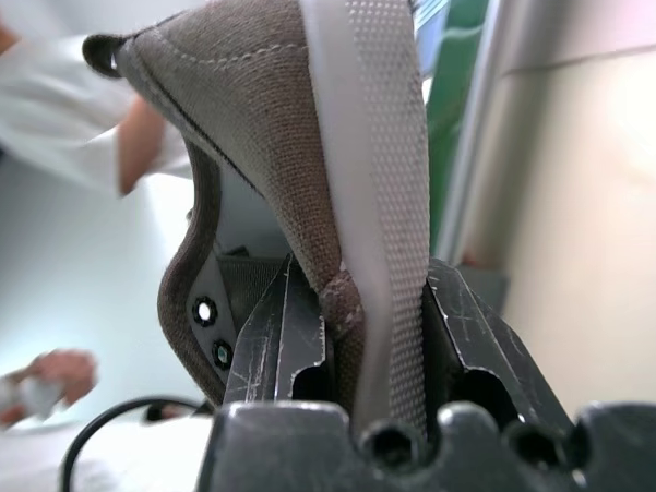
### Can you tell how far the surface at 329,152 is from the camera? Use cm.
Maybe 6.9 centimeters.

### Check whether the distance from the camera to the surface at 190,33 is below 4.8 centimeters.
no

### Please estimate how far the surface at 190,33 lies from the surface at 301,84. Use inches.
Somewhere around 1.0 inches.

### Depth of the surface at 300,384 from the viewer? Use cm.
The depth is 6.1 centimeters.

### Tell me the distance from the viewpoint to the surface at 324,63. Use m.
Around 0.067 meters.

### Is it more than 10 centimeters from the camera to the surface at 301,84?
no

